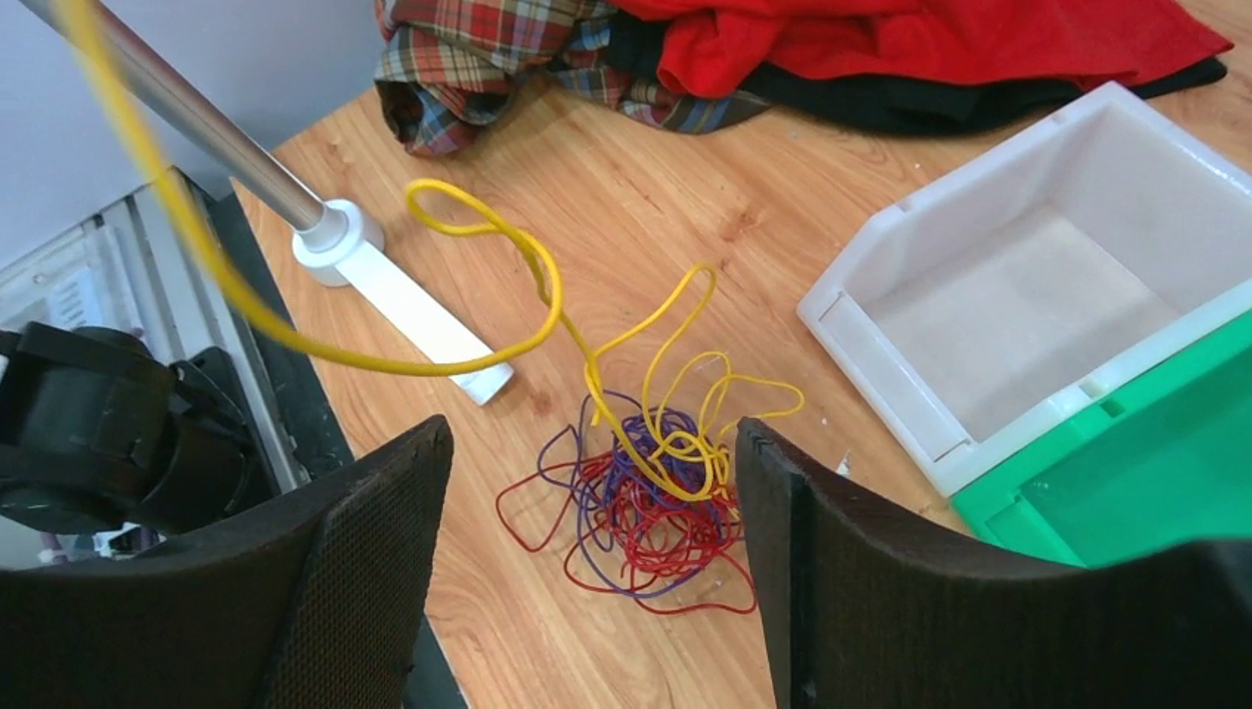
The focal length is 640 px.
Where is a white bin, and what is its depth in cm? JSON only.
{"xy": [1054, 266], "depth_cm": 35.5}
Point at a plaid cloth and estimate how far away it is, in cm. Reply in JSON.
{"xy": [467, 45], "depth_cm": 41.5}
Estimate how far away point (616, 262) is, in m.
0.42
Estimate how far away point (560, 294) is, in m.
0.40
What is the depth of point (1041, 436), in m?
0.25
